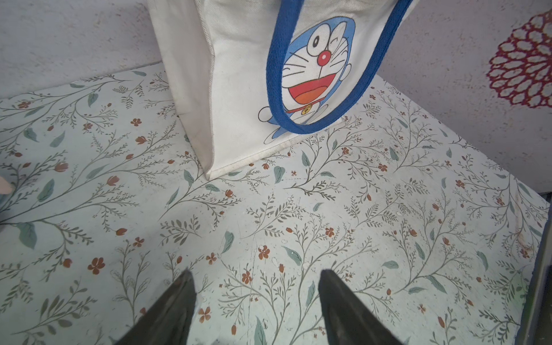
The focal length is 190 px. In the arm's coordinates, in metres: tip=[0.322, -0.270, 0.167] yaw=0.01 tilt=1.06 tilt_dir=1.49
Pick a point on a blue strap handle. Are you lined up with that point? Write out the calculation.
Blue strap handle: pixel (325, 121)
Where the gripper would land, going straight down: (241, 295)
Gap right in the image ≈ 0.105 m
Gap up in the image ≈ 0.201 m
Image right, in the arm's axes = (cos(yaw), sin(yaw)) = (cos(0.01), sin(0.01)) = (1.000, 0.010)
Image up, in the arm's axes = (-sin(yaw), cos(yaw)) = (-0.010, 1.000)
Move = gap right × image right + gap up × image up = 0.105 × (1.000, 0.010) + 0.201 × (-0.010, 1.000) = (0.103, 0.202) m
Target = tip + move = (0.322, -0.270) + (0.103, 0.202) = (0.425, -0.068) m
Length of the move = √(0.103² + 0.202²) = 0.227 m
Lined up (within 0.02 m)? 0.227 ≥ 0.02, so no
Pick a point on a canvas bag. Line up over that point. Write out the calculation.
Canvas bag: pixel (271, 66)
Where the gripper would land, going straight down: (241, 295)
Gap right in the image ≈ 0.007 m
Gap up in the image ≈ 0.157 m
Image right, in the arm's axes = (cos(yaw), sin(yaw)) = (cos(0.01), sin(0.01)) = (1.000, 0.010)
Image up, in the arm's axes = (-sin(yaw), cos(yaw)) = (-0.010, 1.000)
Move = gap right × image right + gap up × image up = 0.007 × (1.000, 0.010) + 0.157 × (-0.010, 1.000) = (0.005, 0.157) m
Target = tip + move = (0.322, -0.270) + (0.005, 0.157) = (0.327, -0.113) m
Length of the move = √(0.005² + 0.157²) = 0.157 m
Lined up already (within 0.02 m)? 0.157 ≥ 0.02, so no
